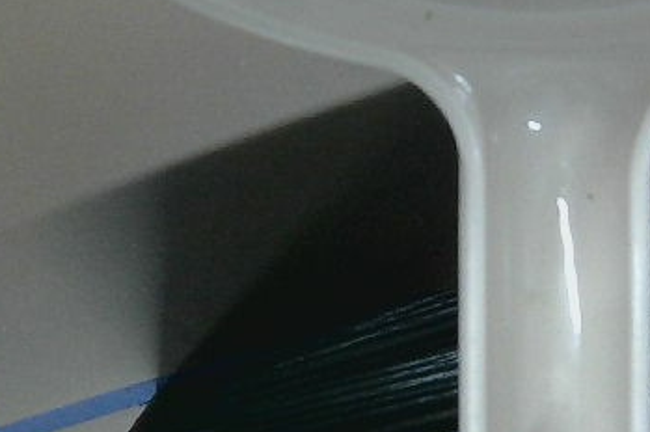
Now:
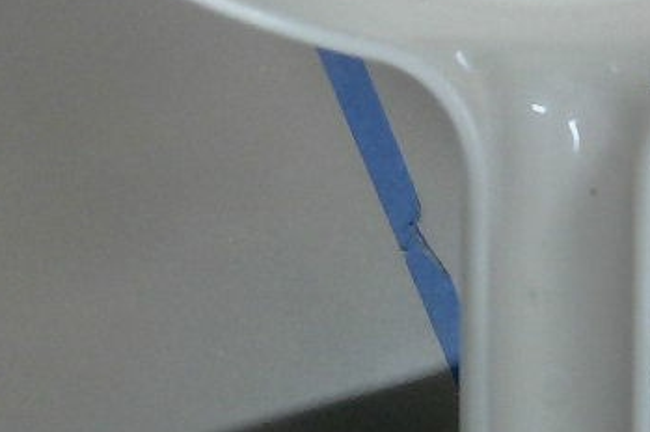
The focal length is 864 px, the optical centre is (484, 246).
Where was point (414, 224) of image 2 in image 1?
out of view
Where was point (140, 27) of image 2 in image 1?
out of view
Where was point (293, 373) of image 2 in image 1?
[303, 82]
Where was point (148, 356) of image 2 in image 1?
[179, 70]
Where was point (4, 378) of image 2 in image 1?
[55, 95]
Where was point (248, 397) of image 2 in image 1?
[266, 106]
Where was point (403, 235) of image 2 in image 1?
out of view
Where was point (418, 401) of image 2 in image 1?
[407, 105]
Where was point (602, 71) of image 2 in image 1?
moved
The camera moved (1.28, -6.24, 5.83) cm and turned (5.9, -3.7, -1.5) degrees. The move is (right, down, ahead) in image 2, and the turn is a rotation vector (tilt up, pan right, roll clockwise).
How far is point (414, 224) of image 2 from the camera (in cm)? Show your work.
Same point in image 1: out of view, so can't triangulate
Depth ~ 22.8 cm
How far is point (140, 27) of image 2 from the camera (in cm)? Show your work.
Same point in image 1: out of view, so can't triangulate
Depth ~ 21.2 cm
